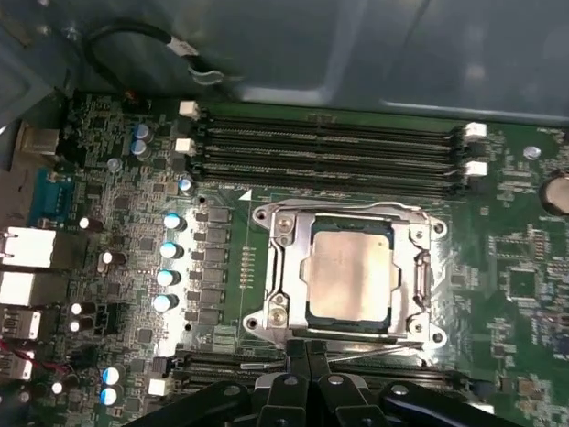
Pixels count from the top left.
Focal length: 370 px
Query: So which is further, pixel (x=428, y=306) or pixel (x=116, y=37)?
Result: pixel (x=428, y=306)
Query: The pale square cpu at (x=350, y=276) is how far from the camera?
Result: 18.0 centimeters
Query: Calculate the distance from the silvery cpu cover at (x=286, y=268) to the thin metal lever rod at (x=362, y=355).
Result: 5.7 centimeters
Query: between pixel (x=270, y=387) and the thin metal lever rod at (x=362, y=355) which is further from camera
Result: the thin metal lever rod at (x=362, y=355)
